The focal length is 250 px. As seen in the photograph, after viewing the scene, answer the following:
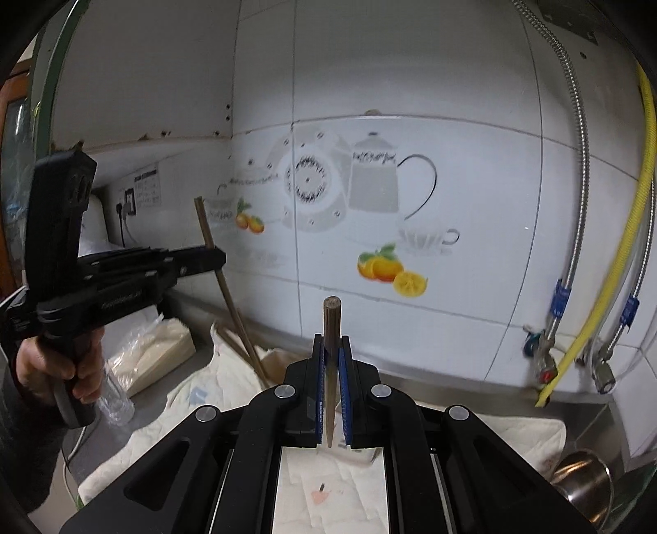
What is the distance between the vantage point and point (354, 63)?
0.236 meters

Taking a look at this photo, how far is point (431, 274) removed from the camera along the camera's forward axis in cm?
30.9

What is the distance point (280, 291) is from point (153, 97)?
378mm

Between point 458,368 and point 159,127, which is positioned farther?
point 458,368

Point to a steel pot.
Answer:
[582, 481]

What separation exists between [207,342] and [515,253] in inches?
25.90

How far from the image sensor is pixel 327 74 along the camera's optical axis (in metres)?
0.257

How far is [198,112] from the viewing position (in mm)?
282

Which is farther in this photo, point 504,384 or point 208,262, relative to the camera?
point 504,384

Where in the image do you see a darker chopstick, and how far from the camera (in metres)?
[330, 324], 0.101 metres

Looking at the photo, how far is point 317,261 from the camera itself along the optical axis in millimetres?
378

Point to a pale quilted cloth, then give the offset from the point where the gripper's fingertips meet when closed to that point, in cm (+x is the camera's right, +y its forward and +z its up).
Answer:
[197, 394], offset (-26.2, 29.0, -19.3)

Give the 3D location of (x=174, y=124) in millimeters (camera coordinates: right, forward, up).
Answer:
(-212, 254, 215)

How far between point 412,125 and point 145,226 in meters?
0.723

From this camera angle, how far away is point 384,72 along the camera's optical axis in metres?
0.229

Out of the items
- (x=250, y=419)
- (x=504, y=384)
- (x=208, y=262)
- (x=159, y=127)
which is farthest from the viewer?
(x=504, y=384)

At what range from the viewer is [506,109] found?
0.185m

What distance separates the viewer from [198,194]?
1.439 feet

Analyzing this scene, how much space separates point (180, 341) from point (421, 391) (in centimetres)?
52.8

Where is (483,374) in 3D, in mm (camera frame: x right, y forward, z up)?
(244, 322, -148)

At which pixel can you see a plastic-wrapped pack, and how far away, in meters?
(151, 353), 0.463 meters
